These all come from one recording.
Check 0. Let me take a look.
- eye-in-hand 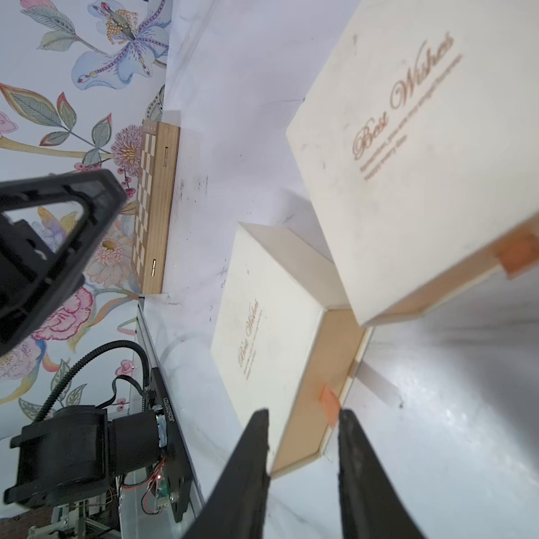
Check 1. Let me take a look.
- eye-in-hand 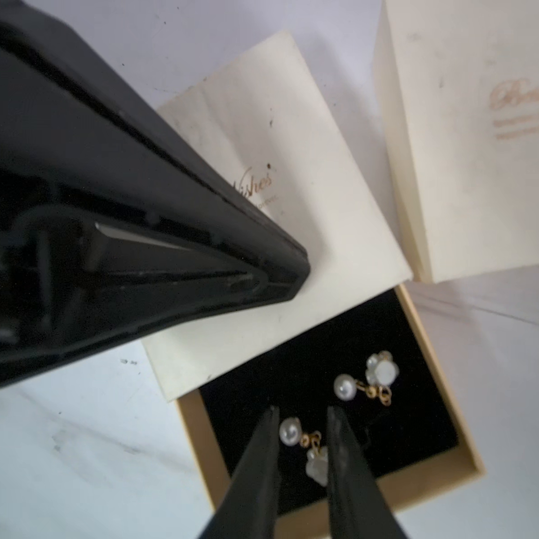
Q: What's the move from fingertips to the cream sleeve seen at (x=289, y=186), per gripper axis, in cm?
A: 0.5 left, 6.3 up, 3.9 forward
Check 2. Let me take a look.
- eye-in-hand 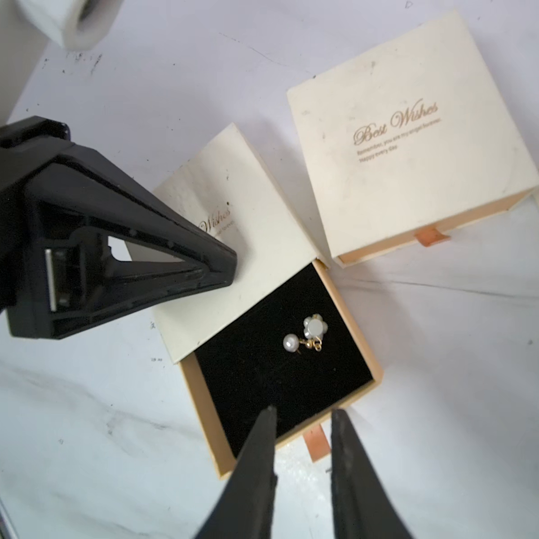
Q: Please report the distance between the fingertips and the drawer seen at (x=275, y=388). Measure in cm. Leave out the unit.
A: 6.3
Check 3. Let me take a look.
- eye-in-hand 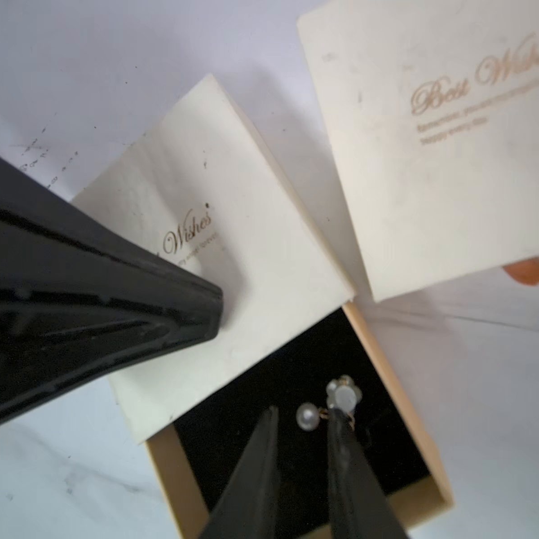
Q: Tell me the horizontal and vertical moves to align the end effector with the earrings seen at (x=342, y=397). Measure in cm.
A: 1.3 right, 0.6 up
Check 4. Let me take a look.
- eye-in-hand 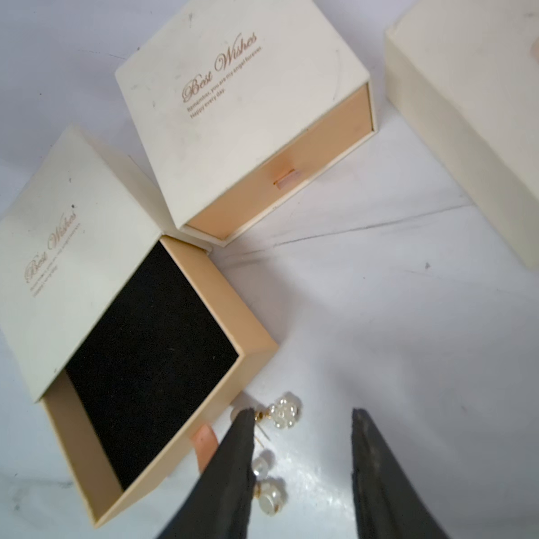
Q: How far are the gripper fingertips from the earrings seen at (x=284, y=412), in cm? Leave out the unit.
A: 4.0
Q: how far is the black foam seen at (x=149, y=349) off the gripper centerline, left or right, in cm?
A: 7.1 left
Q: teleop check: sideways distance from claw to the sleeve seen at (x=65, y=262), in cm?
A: 11.0 left
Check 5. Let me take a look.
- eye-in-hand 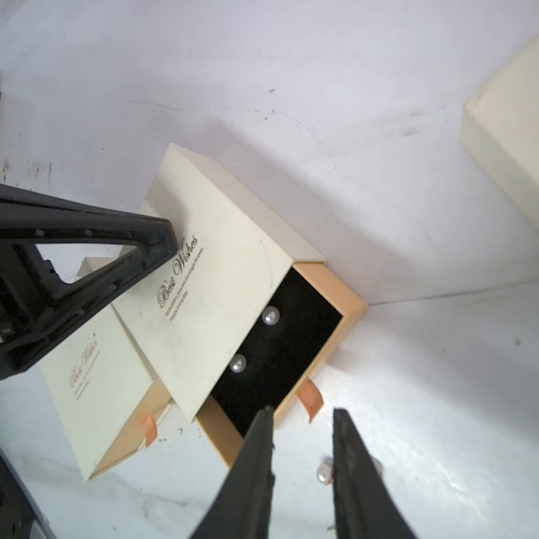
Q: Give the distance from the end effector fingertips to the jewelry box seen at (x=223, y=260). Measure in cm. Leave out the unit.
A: 7.3
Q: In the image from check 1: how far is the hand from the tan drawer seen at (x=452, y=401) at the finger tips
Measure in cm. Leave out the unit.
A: 4.9
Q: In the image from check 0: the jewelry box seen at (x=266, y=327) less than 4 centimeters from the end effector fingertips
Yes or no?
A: No.
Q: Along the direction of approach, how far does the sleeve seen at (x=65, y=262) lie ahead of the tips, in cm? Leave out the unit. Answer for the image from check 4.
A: 6.1
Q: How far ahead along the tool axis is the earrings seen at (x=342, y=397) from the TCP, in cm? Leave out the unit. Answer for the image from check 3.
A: 0.8
